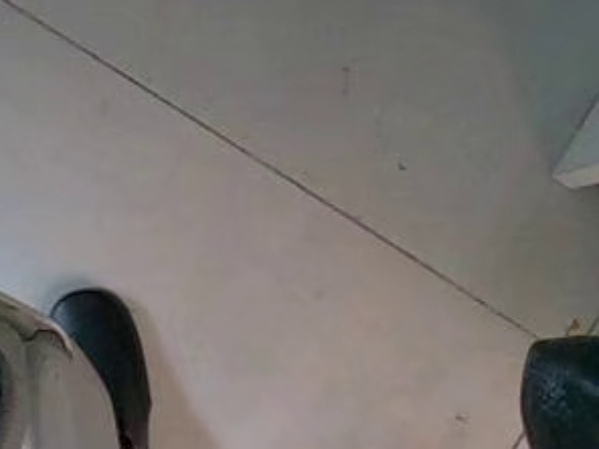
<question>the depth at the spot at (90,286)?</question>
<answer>23.3 in</answer>
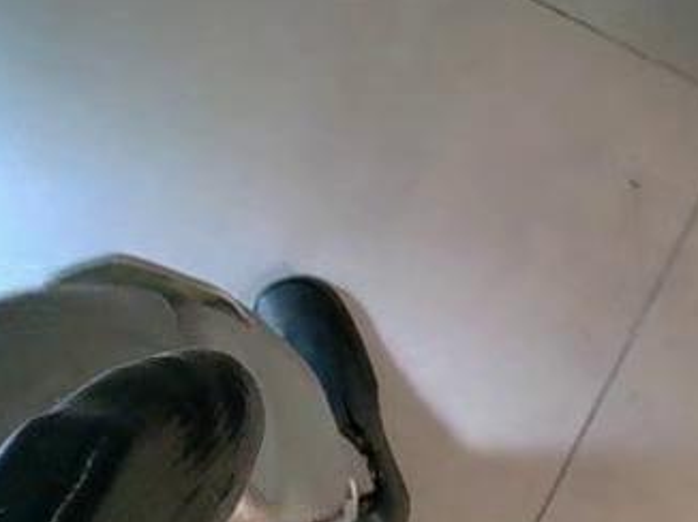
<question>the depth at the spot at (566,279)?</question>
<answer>23.2 in</answer>
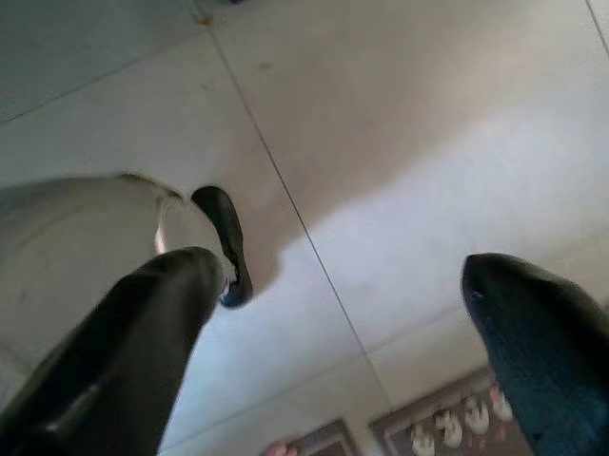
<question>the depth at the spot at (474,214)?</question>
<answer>24.6 in</answer>
